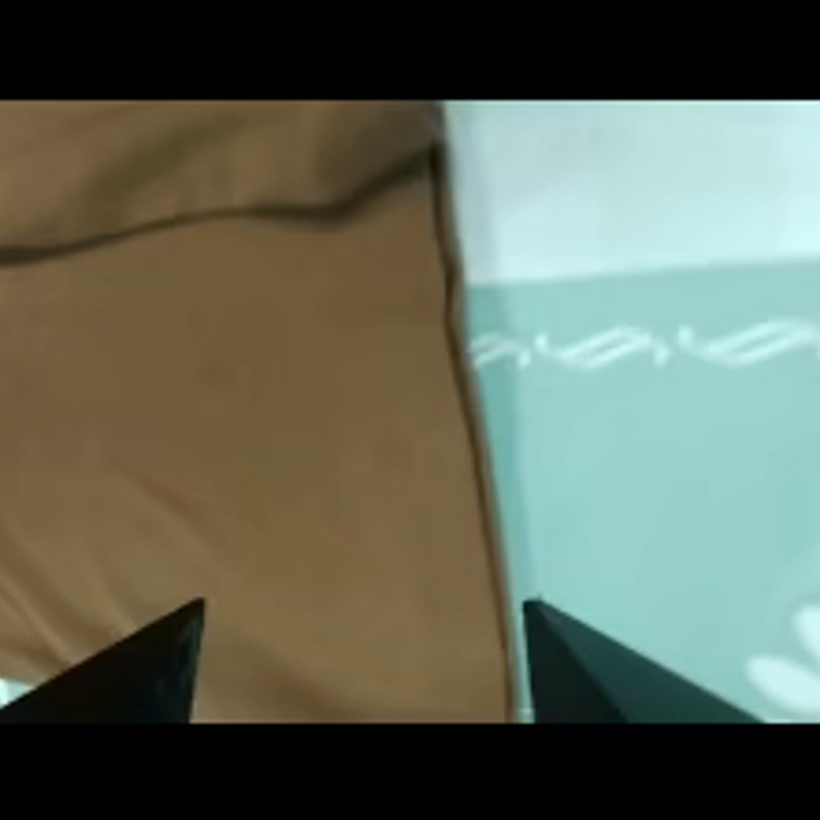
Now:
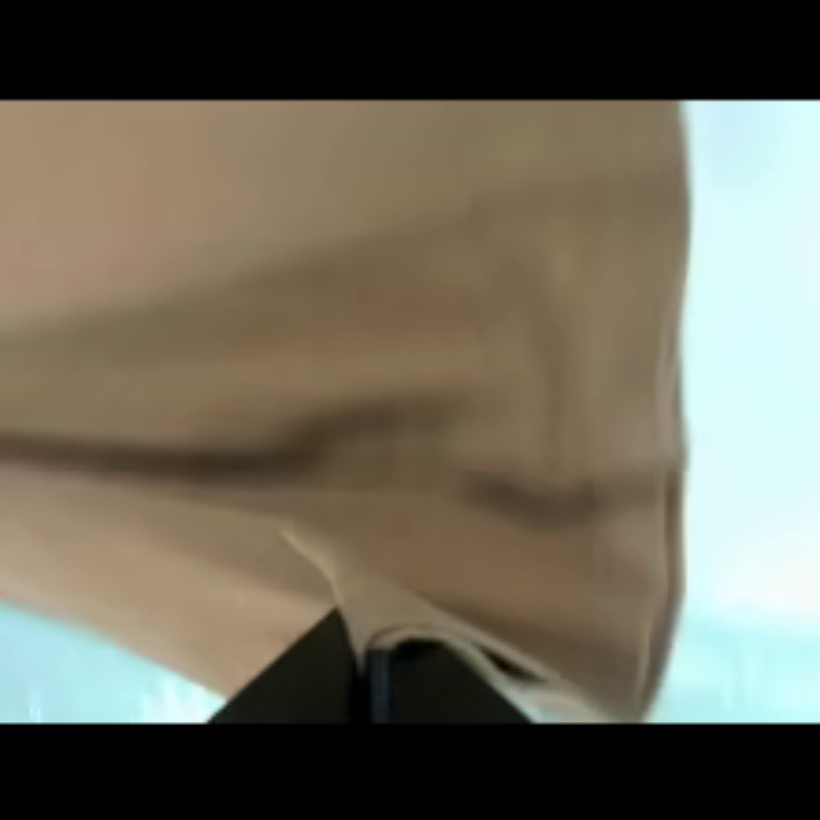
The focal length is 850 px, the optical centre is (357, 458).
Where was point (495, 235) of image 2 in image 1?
out of view
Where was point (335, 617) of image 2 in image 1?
on the gripper
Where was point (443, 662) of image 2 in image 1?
on the gripper
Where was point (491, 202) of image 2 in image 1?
out of view
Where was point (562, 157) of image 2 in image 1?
out of view
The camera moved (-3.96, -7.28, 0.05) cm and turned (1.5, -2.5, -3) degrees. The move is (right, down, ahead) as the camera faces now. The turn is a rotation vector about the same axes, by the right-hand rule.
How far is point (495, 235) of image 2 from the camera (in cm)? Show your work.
Same point in image 1: out of view, so can't triangulate
Depth ≈ 22.1 cm
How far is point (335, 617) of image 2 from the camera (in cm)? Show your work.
Same point in image 1: it moves with the camera, so can't triangulate
Depth ≈ 18.1 cm
